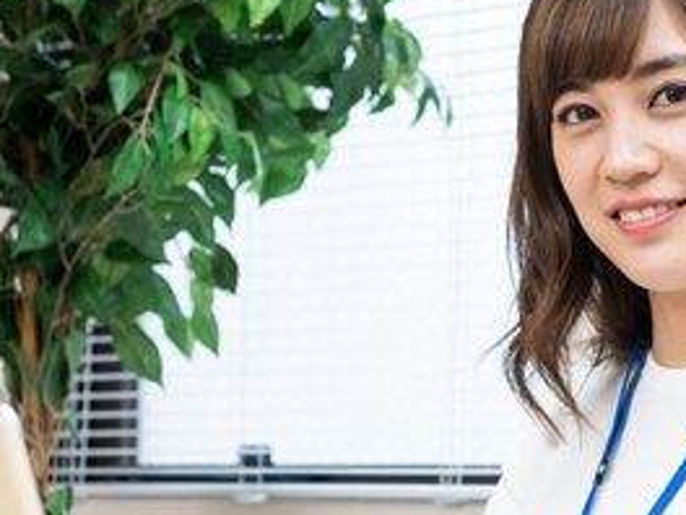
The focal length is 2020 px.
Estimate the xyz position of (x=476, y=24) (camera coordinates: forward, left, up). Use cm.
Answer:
(333, -22, 38)

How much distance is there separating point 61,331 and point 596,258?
4.67ft

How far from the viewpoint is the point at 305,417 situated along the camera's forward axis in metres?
3.50

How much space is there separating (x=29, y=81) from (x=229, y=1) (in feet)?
1.22

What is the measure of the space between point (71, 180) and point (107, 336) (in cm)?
82

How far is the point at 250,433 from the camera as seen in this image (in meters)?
3.59

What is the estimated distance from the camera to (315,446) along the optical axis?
3481mm

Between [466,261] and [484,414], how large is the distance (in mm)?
257

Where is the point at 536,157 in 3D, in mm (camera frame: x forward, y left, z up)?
(1878, -180, 93)

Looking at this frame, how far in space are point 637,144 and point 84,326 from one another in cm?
162

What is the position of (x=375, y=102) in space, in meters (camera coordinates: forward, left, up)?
(3.07, -0.05, 0.23)

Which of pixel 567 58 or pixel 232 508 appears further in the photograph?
pixel 232 508

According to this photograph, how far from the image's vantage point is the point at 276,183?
3.00 meters

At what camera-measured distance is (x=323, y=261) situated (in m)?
3.51

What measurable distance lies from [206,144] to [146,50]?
34 cm

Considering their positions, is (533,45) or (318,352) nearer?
(533,45)

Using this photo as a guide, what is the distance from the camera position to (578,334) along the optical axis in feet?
6.72

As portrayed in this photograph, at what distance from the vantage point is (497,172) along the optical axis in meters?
3.27

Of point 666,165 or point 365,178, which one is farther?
point 365,178

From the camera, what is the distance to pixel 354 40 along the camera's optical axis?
9.85 feet

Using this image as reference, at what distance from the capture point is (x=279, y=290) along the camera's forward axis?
141 inches
